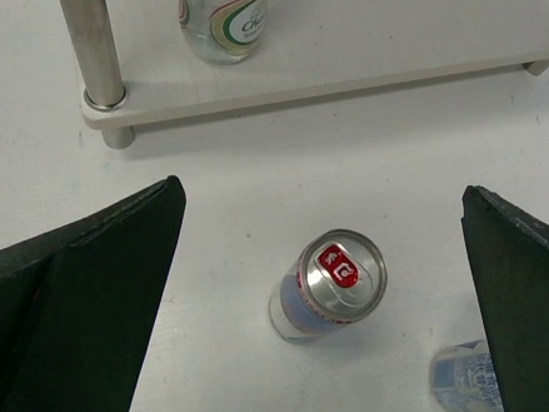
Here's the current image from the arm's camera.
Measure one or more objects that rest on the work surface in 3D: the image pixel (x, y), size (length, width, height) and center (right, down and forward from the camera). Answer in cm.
- silver soda can: [340, 277], [5.5, 4.9, 13.3], [2.8, 6.1, 34.1] cm

